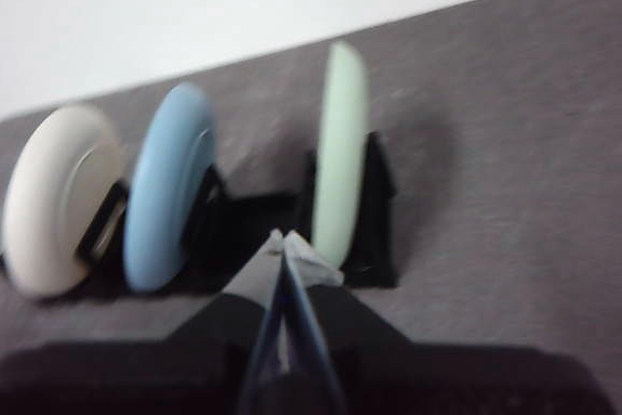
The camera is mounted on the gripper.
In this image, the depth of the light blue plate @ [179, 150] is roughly 0.39 m.
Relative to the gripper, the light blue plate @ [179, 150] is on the left.
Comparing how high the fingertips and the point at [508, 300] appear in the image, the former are higher.
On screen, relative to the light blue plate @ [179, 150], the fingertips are lower.
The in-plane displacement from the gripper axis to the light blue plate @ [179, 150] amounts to 0.08 m to the left and 0.07 m down.
